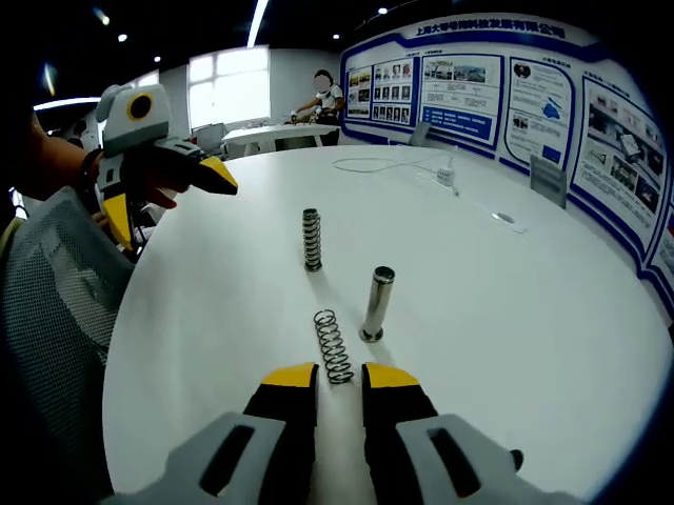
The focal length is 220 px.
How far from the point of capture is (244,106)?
10.691 ft

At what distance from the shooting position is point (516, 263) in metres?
0.222

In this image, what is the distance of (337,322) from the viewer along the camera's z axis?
15.9 centimetres

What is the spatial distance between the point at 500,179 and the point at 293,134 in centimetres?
189.6

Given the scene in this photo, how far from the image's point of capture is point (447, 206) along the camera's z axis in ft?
1.131

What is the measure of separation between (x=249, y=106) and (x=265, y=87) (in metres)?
0.512

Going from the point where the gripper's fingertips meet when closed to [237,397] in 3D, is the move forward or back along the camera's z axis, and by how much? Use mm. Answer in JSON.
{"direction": "back", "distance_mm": 18}

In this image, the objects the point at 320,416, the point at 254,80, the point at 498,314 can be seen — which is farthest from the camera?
the point at 254,80

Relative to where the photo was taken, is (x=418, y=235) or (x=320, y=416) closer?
(x=320, y=416)

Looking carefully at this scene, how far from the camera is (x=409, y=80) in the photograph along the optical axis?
7.090ft

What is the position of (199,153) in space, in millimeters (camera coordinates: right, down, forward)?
(-133, -102, 160)

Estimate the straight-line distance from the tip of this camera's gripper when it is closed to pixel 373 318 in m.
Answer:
0.032

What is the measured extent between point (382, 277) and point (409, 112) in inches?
127.51

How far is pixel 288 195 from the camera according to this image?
1.166ft

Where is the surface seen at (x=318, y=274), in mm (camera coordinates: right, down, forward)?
(-20, 11, 201)

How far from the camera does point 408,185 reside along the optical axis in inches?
16.50

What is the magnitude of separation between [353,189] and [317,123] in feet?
8.482

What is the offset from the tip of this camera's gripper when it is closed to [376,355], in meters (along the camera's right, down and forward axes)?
(0.020, 0.000, 0.012)

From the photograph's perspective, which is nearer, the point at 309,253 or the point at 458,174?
the point at 309,253

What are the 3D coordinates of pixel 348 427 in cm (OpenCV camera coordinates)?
(0.4, 9.2, 9.8)

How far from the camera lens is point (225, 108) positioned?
3.123m

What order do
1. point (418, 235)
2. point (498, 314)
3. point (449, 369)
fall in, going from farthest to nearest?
point (418, 235) → point (498, 314) → point (449, 369)

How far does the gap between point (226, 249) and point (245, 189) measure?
0.691 feet

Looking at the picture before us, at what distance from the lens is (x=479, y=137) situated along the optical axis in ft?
5.560

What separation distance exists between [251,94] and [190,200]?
443.6cm

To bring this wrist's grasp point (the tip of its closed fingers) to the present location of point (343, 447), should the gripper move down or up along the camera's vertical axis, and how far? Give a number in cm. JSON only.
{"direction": "down", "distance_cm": 3.8}
